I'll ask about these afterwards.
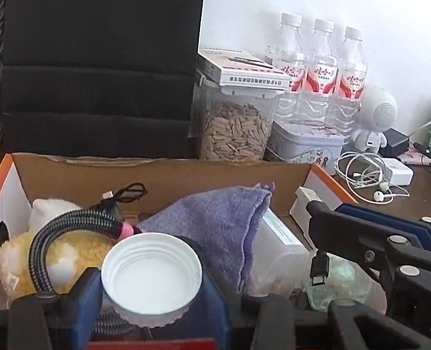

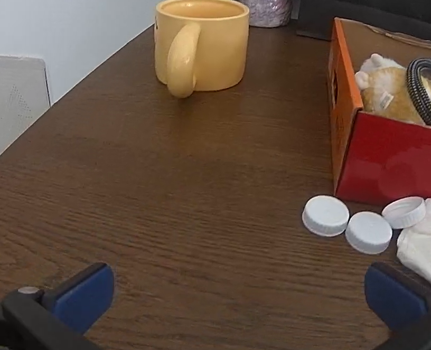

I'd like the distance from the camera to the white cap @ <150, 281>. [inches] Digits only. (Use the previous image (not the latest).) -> 5.8
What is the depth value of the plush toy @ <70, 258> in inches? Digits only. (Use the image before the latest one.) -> 9.5
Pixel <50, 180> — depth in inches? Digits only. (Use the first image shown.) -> 14.5
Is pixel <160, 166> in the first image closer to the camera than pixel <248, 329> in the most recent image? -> no
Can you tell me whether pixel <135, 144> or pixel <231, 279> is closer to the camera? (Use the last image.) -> pixel <231, 279>
